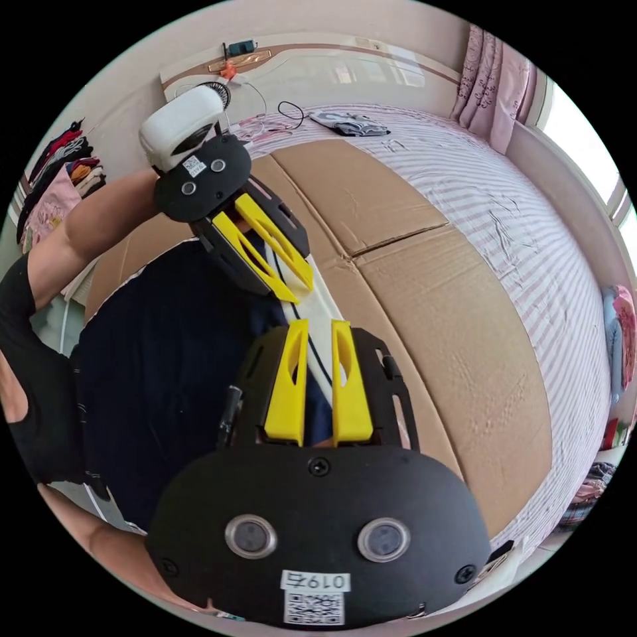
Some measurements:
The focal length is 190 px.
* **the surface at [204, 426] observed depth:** 19.4 cm.
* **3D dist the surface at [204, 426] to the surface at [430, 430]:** 29.4 cm.
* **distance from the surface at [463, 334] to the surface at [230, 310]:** 33.9 cm.
